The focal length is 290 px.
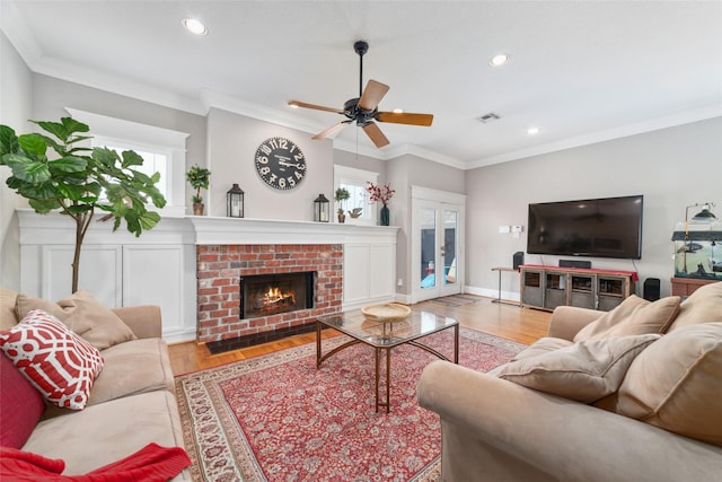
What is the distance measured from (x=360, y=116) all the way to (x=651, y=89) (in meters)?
3.16

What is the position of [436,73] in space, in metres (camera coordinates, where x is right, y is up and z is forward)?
(0.72, 1.60, 2.78)

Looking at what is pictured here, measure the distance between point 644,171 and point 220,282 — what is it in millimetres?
5571

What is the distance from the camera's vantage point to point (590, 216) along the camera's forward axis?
4188 millimetres

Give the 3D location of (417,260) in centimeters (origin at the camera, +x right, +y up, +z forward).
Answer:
(97, -33, 495)

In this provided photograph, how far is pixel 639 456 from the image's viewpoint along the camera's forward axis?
70cm

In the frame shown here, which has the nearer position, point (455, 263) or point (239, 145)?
point (239, 145)

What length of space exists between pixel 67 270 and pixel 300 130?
275cm

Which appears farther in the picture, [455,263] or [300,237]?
[455,263]

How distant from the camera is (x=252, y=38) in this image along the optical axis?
2297mm

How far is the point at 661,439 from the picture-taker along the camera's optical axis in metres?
0.72

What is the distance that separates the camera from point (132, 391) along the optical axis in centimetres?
131

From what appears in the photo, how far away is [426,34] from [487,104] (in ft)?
4.89

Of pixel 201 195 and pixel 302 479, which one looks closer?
pixel 302 479

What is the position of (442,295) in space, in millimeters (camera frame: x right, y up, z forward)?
(1520, -1006, 5395)

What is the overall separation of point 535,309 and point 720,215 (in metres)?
2.29

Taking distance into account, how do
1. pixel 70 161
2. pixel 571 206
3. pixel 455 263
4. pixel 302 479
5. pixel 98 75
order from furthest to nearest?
pixel 455 263, pixel 571 206, pixel 98 75, pixel 70 161, pixel 302 479

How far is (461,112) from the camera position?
11.8 ft

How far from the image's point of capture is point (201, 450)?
151cm

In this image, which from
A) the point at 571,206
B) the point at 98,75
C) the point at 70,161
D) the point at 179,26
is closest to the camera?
the point at 70,161

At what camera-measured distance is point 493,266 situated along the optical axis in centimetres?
538

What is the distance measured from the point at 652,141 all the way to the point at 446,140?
2.63 meters

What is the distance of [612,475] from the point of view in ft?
2.27
